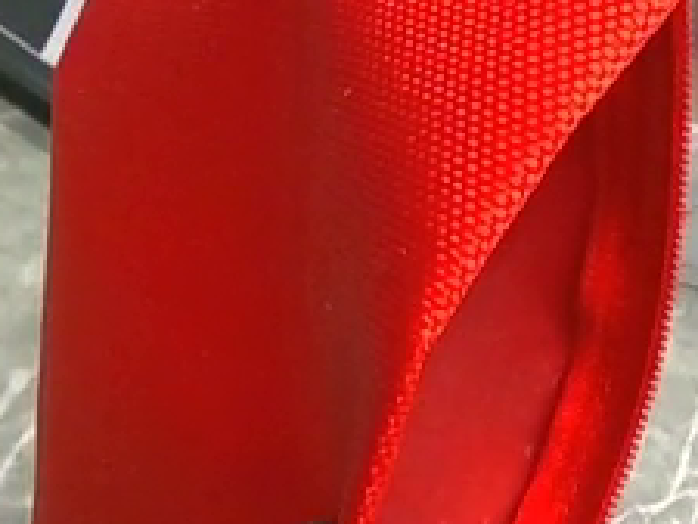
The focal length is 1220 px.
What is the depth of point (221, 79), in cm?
14.4
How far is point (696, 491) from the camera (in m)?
0.65
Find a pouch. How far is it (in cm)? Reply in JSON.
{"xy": [342, 224], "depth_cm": 12.5}
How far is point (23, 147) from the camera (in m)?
0.42
